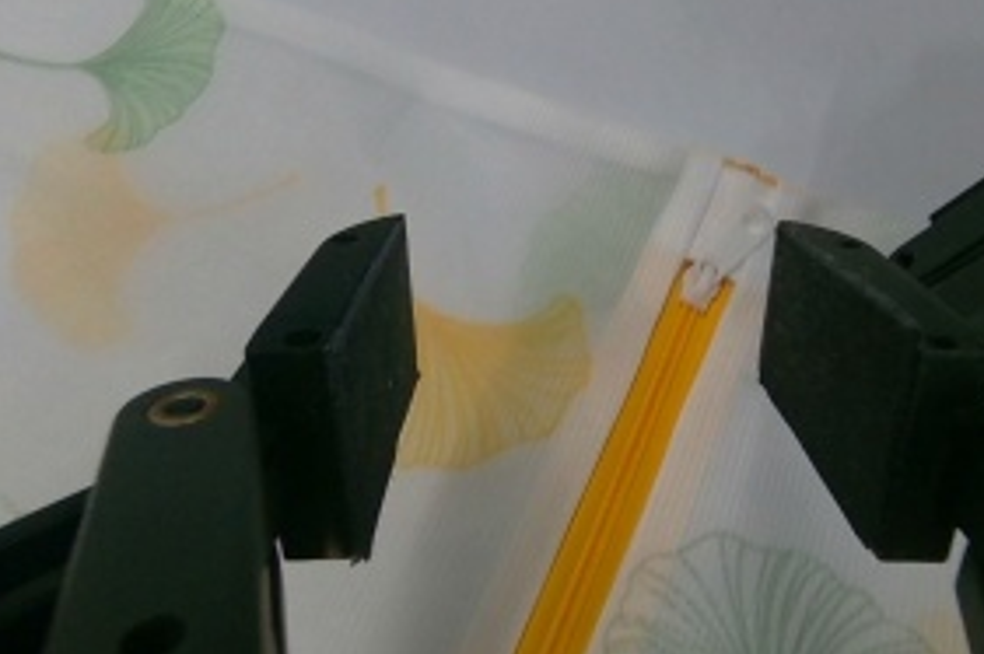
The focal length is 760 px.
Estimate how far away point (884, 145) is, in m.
0.182
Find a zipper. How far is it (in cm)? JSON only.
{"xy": [737, 222], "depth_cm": 16.4}
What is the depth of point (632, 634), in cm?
13.0
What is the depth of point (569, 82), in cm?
18.7
